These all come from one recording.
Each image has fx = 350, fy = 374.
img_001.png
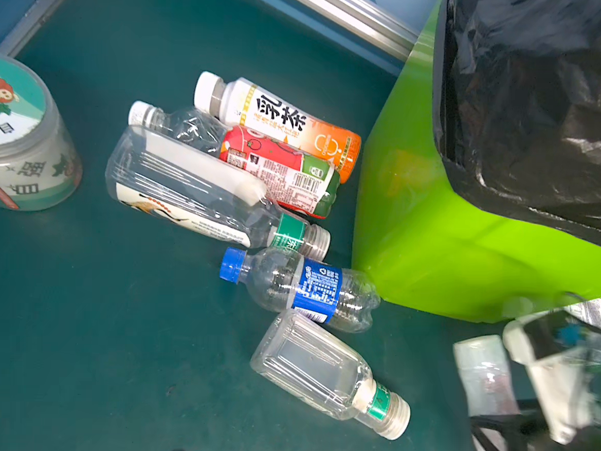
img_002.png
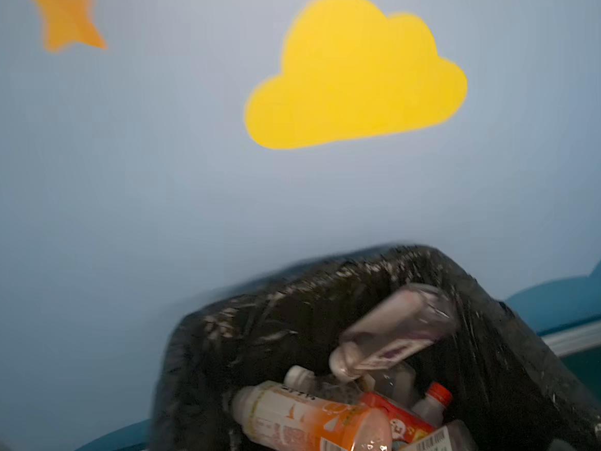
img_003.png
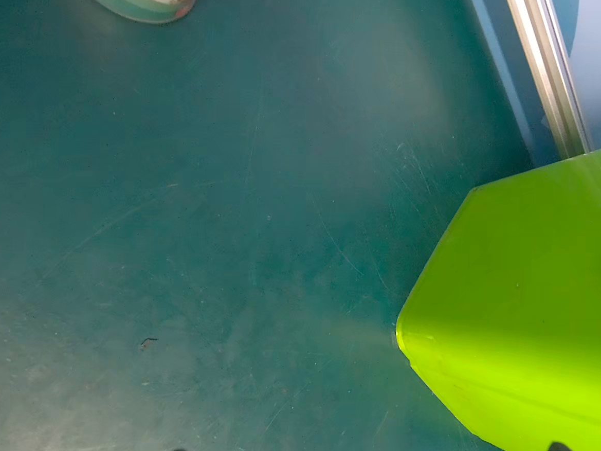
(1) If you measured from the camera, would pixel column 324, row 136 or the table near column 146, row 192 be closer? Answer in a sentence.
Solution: The table near column 146, row 192 is in front.
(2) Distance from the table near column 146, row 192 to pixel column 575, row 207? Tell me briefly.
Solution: Roughly 318 mm in a straight line.
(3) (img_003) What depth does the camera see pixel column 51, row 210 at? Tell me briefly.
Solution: About 226 mm.
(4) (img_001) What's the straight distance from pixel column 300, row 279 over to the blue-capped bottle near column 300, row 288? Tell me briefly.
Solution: Estimated: 7 mm.
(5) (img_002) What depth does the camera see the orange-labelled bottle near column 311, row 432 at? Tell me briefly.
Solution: 280 mm, roughly.
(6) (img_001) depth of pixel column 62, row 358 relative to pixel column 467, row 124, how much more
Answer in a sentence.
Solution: It's 117 mm deeper.
